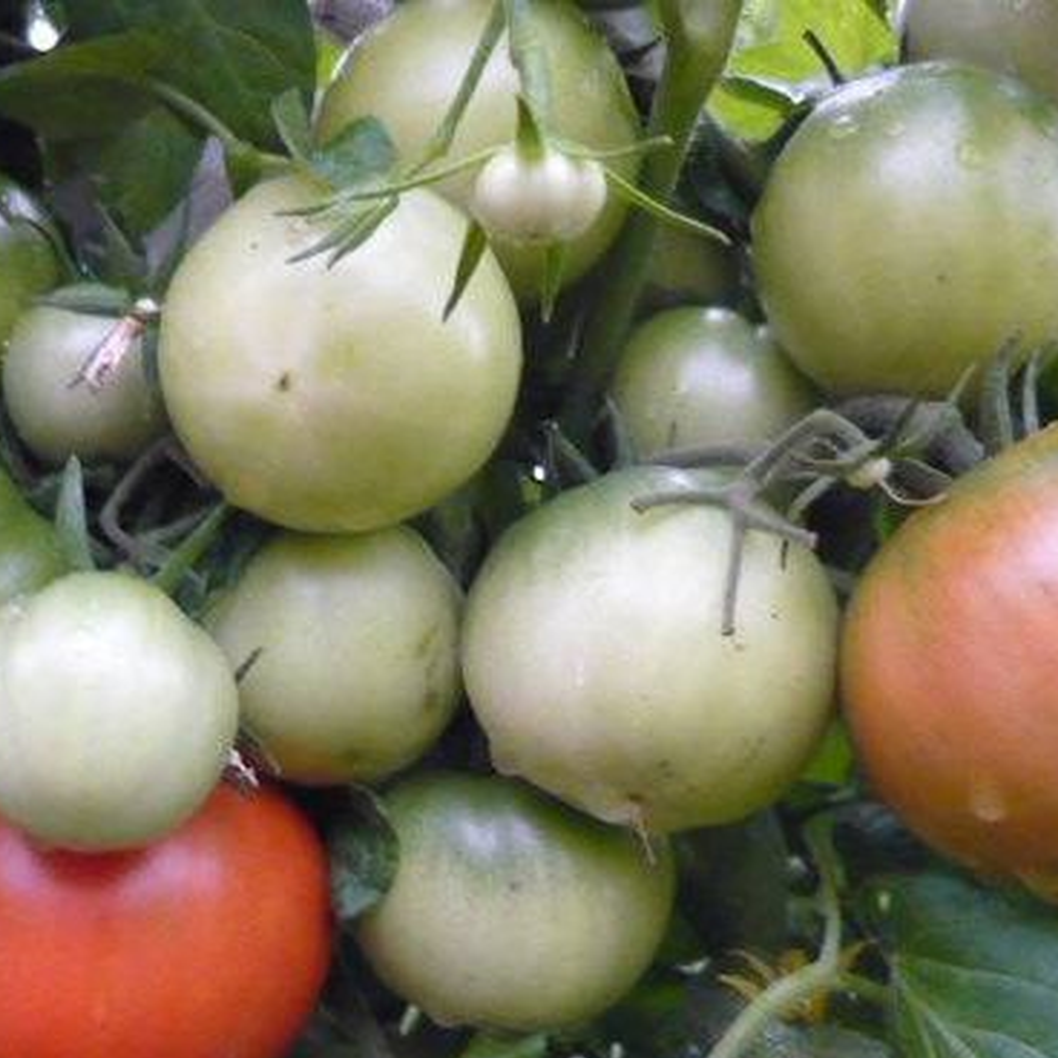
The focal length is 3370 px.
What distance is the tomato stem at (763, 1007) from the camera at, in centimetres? Around 53.2 centimetres.
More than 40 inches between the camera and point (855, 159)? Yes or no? No.
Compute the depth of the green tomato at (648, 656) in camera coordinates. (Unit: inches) Around 19.8 inches.
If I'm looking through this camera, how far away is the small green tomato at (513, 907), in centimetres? Around 53.2 centimetres.
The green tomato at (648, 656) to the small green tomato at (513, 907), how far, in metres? Around 0.053 metres.
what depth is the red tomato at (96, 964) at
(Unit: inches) Around 20.4 inches.
